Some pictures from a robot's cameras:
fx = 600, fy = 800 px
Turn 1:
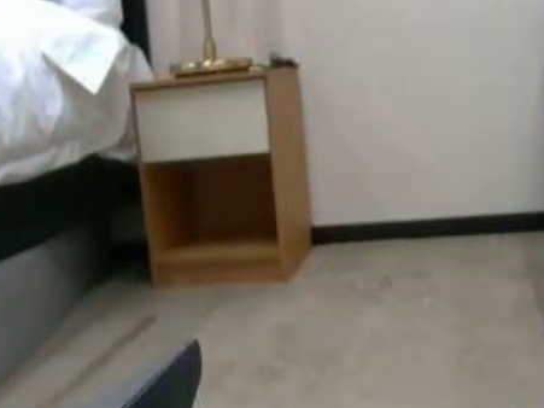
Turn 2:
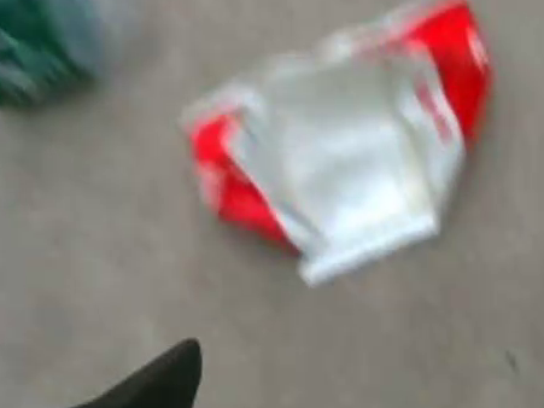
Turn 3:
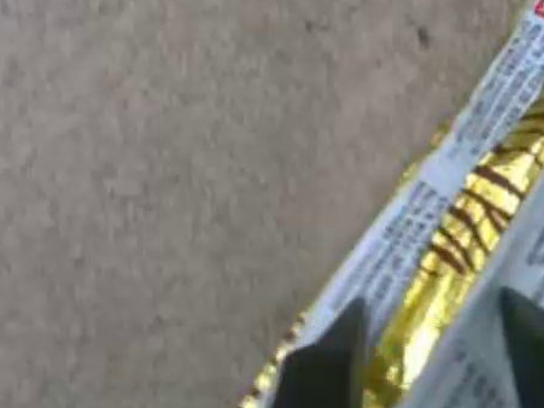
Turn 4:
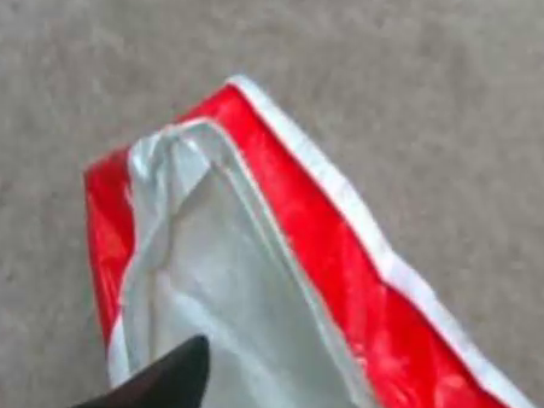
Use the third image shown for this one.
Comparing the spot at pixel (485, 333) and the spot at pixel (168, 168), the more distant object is the spot at pixel (168, 168).
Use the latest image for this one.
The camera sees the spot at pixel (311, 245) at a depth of 0.18 meters.
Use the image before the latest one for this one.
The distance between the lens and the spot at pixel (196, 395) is 0.14 meters.
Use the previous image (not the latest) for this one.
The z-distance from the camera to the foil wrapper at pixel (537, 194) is 0.13 meters.
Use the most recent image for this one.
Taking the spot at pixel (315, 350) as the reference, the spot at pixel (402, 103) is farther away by 0.09 meters.
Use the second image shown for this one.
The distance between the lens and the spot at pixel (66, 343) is 0.32 meters.
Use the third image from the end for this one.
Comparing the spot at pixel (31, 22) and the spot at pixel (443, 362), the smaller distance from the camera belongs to the spot at pixel (443, 362).
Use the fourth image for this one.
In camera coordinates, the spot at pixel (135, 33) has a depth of 0.23 meters.
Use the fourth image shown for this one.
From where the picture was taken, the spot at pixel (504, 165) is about 0.22 meters away.
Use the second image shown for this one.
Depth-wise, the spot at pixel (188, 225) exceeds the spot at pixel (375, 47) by 0.05 meters.
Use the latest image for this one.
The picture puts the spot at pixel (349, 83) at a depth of 0.23 meters.
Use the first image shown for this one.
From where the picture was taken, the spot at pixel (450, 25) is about 1.76 meters away.
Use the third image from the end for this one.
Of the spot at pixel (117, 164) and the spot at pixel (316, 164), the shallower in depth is the spot at pixel (316, 164).
